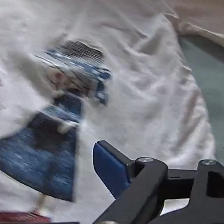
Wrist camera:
[INFO] lens-to-point [200, 102] distance: 0.239 meters
[INFO] point [105, 127] distance from viewpoint: 0.220 meters
[INFO] point [204, 73] z distance from camera: 0.269 meters
